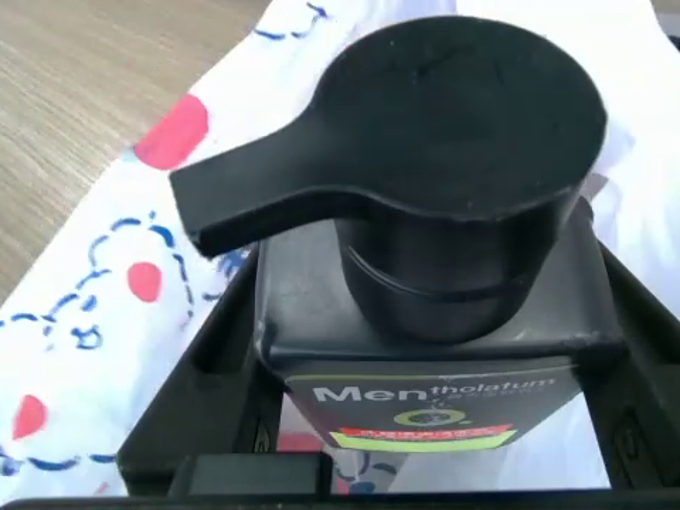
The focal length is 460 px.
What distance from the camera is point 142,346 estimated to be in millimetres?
123

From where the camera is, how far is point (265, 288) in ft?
0.257

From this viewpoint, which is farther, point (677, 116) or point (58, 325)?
point (677, 116)

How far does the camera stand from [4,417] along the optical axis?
4.27 inches

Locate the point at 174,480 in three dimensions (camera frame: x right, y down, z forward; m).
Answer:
(-0.022, 0.031, 0.065)

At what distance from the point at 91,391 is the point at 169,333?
2.3 centimetres

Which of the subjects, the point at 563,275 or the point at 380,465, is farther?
the point at 380,465

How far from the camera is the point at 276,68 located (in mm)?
157

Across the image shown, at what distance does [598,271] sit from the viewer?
7.6 cm

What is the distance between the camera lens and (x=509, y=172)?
1.84 inches

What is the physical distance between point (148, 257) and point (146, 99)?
0.794ft

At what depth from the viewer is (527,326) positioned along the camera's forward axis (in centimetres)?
7.1

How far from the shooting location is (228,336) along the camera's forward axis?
90 millimetres

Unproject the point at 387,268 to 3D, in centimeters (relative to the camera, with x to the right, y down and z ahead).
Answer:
(0.6, 0.2, 5.7)

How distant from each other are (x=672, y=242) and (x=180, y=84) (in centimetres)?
31.3

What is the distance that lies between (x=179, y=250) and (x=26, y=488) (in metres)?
0.062

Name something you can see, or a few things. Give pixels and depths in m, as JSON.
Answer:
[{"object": "round black cap", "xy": [454, 169], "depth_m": 0.048}]

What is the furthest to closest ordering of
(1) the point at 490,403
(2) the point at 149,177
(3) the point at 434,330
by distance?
(2) the point at 149,177 > (1) the point at 490,403 > (3) the point at 434,330
